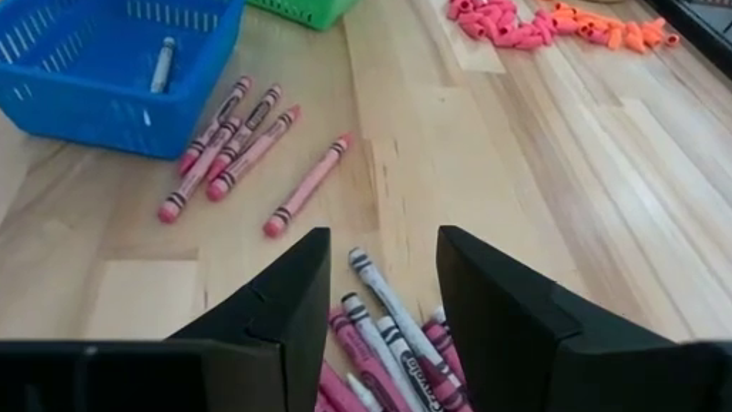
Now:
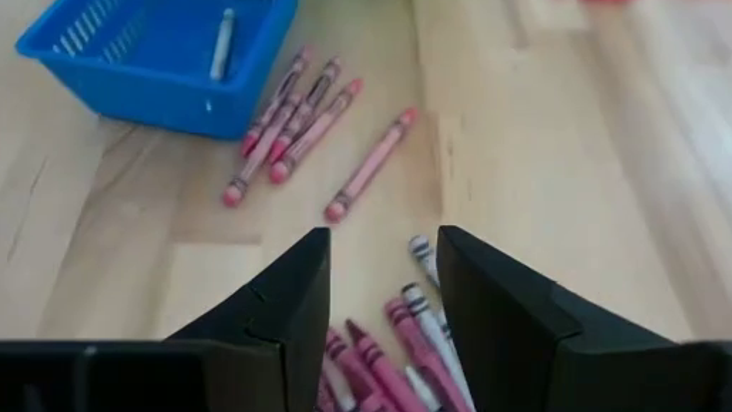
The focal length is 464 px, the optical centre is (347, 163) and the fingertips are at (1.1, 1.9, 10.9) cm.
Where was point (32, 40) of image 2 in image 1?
out of view
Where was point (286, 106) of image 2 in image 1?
[226, 128]
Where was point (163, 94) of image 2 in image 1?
[99, 105]
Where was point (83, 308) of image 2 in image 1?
out of view
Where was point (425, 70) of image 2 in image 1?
[359, 101]
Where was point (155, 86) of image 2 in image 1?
[93, 95]
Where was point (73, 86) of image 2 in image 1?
out of view
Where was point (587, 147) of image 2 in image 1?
[509, 172]
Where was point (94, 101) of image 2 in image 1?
[21, 117]
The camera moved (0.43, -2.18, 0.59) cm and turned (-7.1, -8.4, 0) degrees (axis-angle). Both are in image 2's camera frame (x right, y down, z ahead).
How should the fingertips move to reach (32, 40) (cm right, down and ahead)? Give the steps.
In image 1: out of view, so can't triangulate
Estimated depth ~ 22.0 cm
Right of the camera ~ -15.1 cm
Down from the camera ~ -5.9 cm
Offset = (right, down, depth) - fingertips = (-15.1, -5.9, 22.0) - (1.1, 1.9, 10.9) = (-16.2, -7.8, 11.1) cm
If I closed now, would that point be between the fingertips? no
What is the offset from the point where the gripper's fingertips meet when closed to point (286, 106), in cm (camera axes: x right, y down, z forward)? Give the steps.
In image 1: (226, 128)
Lens distortion: small
With the camera's turn undone = (226, 128) rotated by (7.1, 8.4, 0) degrees = (295, 71)
Parallax in y = 71 - 106 = -35 px
Pixels from centre = 71 - 163 = -92 px
Depth = (focal length * move down - pixels from centre * move ahead) / parallax = (464 * (-2.18) - (-92) * 0.59) / (-35) = (-1011.52 - (-54.28)) / (-35) = -957.24 / (-35) = 27.3 cm
Right of the camera = (x - centre x) * depth / focal length = (286 - 347) * 27.3 / 464 = -3.6 cm
Down from the camera = (y - centre y) * depth / focal length = (106 - 163) * 27.3 / 464 = -3.4 cm
Offset = (right, down, depth) - fingertips = (-3.6, -3.4, 27.3) - (1.1, 1.9, 10.9) = (-4.7, -5.3, 16.4) cm
If I closed now, would that point be between the fingertips? no
